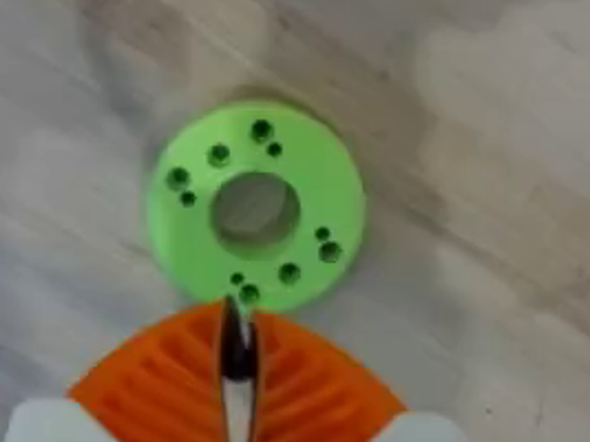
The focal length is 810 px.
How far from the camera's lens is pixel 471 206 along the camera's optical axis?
359mm

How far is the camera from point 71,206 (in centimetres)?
34.1

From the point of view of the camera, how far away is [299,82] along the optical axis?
334 millimetres

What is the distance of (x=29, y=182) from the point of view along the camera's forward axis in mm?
336

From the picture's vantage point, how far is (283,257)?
1.114ft

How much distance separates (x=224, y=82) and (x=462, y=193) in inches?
4.43

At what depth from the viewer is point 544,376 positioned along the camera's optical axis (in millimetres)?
391

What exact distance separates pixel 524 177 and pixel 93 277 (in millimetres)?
191

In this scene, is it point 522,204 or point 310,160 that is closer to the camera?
point 310,160

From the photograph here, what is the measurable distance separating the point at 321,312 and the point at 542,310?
10.0cm

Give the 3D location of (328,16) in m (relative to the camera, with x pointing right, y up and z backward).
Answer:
(0.012, 0.080, -0.326)

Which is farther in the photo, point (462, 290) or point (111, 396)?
point (462, 290)

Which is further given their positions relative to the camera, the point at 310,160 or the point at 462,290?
the point at 462,290

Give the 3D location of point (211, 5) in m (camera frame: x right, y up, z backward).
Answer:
(-0.033, 0.084, -0.321)

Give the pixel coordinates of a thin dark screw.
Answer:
(241,341)

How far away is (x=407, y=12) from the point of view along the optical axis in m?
0.329

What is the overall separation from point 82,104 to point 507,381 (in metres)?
0.232

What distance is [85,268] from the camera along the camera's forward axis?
1.154 ft
